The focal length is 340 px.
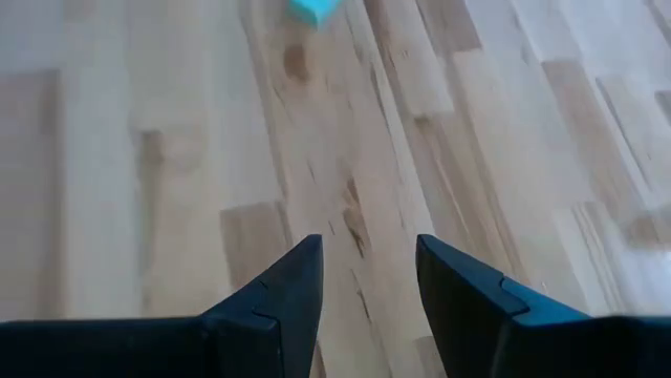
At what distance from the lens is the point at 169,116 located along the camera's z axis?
0.225 meters

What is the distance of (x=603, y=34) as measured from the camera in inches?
11.62

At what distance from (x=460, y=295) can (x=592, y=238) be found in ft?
0.727

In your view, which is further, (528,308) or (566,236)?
(566,236)

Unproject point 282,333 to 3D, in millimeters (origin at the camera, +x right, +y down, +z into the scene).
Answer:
(-11, 25, 60)

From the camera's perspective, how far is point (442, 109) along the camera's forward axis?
0.828 ft

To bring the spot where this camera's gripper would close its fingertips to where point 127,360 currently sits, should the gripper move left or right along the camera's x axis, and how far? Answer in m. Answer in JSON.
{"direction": "left", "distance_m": 0.034}

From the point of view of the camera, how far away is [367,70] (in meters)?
0.254

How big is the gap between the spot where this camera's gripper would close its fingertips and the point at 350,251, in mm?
107

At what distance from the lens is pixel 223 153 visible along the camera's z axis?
0.222 meters

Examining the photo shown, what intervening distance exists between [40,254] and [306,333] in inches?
7.82

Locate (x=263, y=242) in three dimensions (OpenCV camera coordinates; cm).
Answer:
(-4.8, 3.2, 20.9)

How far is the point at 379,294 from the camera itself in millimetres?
209

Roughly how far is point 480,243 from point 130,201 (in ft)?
0.735

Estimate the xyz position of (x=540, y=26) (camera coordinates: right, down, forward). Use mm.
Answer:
(170, -140, 289)

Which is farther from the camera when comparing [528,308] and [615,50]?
[615,50]

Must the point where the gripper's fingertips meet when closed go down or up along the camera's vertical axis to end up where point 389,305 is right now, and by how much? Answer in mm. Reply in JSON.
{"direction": "down", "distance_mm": 51}

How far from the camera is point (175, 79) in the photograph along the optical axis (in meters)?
0.233

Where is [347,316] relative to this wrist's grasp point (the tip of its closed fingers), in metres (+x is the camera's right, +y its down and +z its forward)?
(-0.007, 0.057, 0.093)

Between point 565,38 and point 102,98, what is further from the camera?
point 565,38

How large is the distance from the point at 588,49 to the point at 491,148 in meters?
0.141

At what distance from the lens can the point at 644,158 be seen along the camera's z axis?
26.2 centimetres

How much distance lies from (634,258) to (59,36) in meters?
0.428

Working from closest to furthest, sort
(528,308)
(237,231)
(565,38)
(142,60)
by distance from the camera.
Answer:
(528,308) < (237,231) < (142,60) < (565,38)

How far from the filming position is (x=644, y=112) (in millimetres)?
275

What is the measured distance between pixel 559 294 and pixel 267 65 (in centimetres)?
25.4

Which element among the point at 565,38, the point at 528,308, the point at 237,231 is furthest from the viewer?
the point at 565,38
